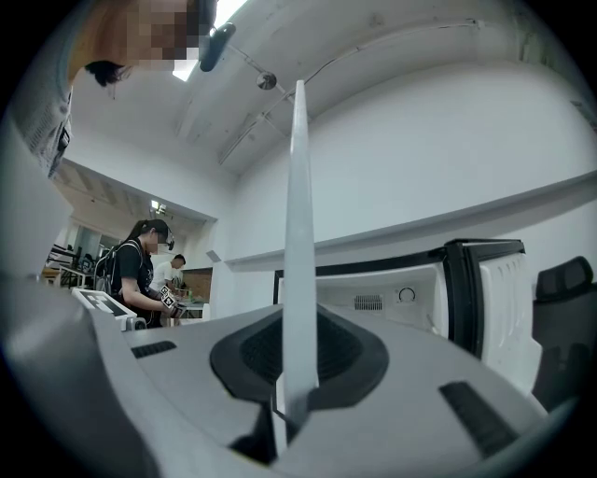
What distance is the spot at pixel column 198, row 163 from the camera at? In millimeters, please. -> roughly 1876 mm
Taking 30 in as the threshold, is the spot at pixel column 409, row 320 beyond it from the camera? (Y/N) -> N
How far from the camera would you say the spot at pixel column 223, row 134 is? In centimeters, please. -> roughly 186.0 cm
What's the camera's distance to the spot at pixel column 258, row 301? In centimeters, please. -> roughly 133.3 cm
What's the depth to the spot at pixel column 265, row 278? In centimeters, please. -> roughly 136.6 cm
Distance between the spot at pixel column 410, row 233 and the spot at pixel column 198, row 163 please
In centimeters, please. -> roughly 290.1 cm
